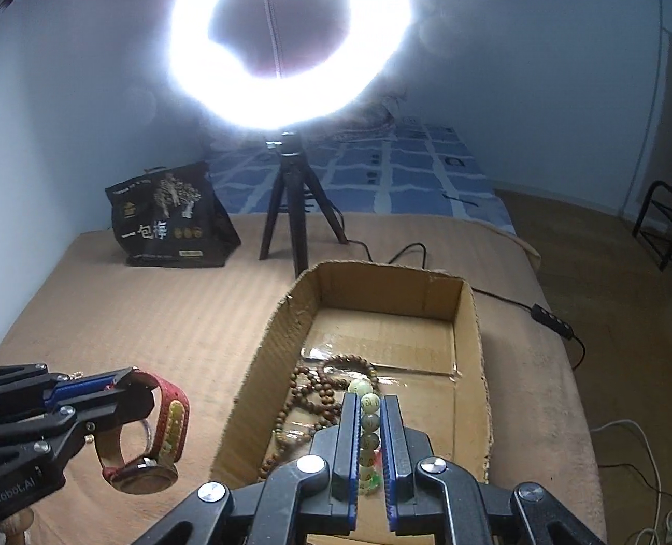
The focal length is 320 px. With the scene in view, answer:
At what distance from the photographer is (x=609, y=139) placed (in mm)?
1147

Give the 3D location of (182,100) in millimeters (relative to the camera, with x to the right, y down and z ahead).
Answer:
(-579, -663, 970)

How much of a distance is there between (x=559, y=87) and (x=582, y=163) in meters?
0.454

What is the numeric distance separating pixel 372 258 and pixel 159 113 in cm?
95.0

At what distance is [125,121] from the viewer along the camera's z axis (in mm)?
733

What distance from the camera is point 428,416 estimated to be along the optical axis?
25.0 centimetres

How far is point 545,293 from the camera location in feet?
2.840

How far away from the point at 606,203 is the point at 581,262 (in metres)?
0.815

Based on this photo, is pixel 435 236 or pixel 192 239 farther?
pixel 435 236

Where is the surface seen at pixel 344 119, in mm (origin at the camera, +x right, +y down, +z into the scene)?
(19, -537, 1025)

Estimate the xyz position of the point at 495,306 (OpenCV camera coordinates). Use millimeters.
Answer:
(201, 38, 366)

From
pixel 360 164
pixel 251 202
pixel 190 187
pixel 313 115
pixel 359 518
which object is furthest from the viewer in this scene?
pixel 360 164

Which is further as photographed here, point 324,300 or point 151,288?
point 151,288

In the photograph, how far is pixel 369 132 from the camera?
3.436 feet

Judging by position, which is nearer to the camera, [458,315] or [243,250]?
[458,315]

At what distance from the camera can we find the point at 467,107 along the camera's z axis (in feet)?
4.381

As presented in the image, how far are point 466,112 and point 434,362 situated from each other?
148.7 centimetres

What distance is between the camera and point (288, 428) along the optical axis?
0.828 feet

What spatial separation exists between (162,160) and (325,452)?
1.144m

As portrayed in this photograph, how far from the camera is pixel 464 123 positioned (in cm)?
139.1

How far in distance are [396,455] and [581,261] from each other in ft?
4.396

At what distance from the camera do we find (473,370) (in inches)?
9.28

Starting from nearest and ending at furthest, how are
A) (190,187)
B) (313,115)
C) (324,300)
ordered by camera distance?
(313,115) → (324,300) → (190,187)
